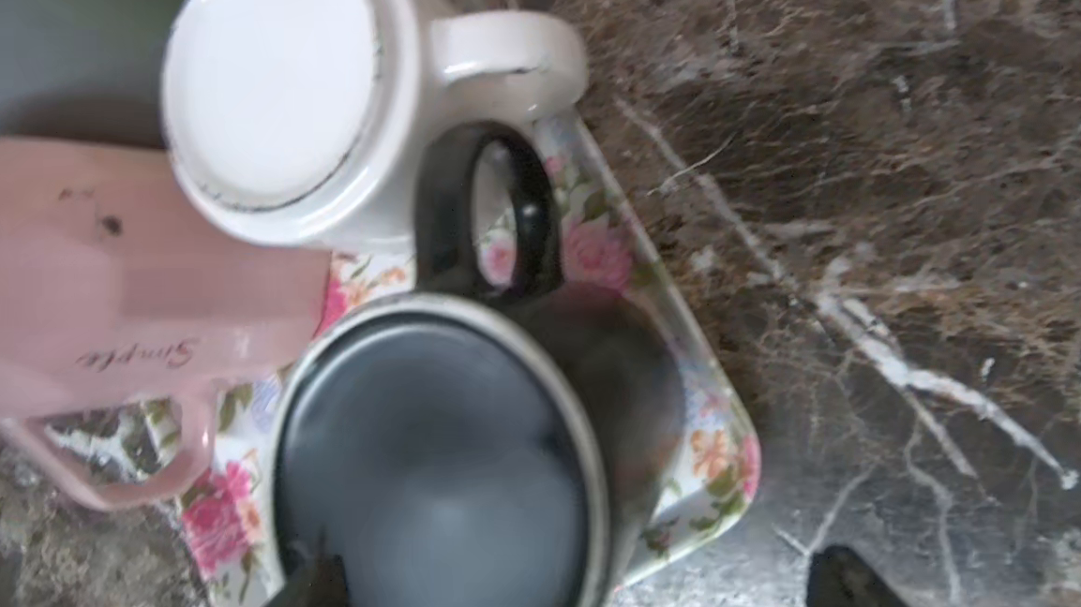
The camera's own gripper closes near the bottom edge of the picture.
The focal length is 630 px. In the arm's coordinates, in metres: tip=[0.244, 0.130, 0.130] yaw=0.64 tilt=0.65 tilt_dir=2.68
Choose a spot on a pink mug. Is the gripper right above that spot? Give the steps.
Pink mug: at (37, 287)
Spot straight below the gripper: (619, 528)
Error right in the image ≈ -0.150 m
Error up in the image ≈ 0.043 m
Image right, in the arm's axes = (cos(yaw), sin(yaw)) = (cos(0.64), sin(0.64)) = (0.802, 0.597)
Image up, in the arm's axes = (-sin(yaw), cos(yaw)) = (-0.597, 0.802)
Move = error right · image right + error up · image up = -0.150 · (0.802, 0.597) + 0.043 · (-0.597, 0.802) = (-0.146, -0.055) m
Target = tip + move = (0.244, 0.130) + (-0.146, -0.055) = (0.098, 0.075) m
Length of the move = √((-0.146)² + (-0.055)²) = 0.156 m
Lined up (within 0.02 m)? 0.156 ≥ 0.02, so no
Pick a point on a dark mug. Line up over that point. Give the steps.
Dark mug: at (481, 427)
Spot straight below the gripper: (619, 528)
Error right in the image ≈ -0.027 m
Error up in the image ≈ 0.016 m
Image right, in the arm's axes = (cos(yaw), sin(yaw)) = (cos(0.64), sin(0.64)) = (0.802, 0.597)
Image up, in the arm's axes = (-sin(yaw), cos(yaw)) = (-0.597, 0.802)
Move = error right · image right + error up · image up = -0.027 · (0.802, 0.597) + 0.016 · (-0.597, 0.802) = (-0.031, -0.003) m
Target = tip + move = (0.244, 0.130) + (-0.031, -0.003) = (0.213, 0.127) m
Length of the move = √((-0.031)² + (-0.003)²) = 0.031 m
Lined up to begin with (within 0.02 m)? 0.031 ≥ 0.02, so no
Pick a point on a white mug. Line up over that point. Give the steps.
White mug: at (324, 64)
Spot straight below the gripper: (619, 528)
Error right in the image ≈ -0.078 m
Error up in the image ≈ 0.094 m
Image right, in the arm's axes = (cos(yaw), sin(yaw)) = (cos(0.64), sin(0.64)) = (0.802, 0.597)
Image up, in the arm's axes = (-sin(yaw), cos(yaw)) = (-0.597, 0.802)
Move = error right · image right + error up · image up = -0.078 · (0.802, 0.597) + 0.094 · (-0.597, 0.802) = (-0.119, 0.029) m
Target = tip + move = (0.244, 0.130) + (-0.119, 0.029) = (0.125, 0.159) m
Length of the move = √((-0.119)² + 0.029²) = 0.122 m
Lined up to begin with (within 0.02 m)? 0.122 ≥ 0.02, so no
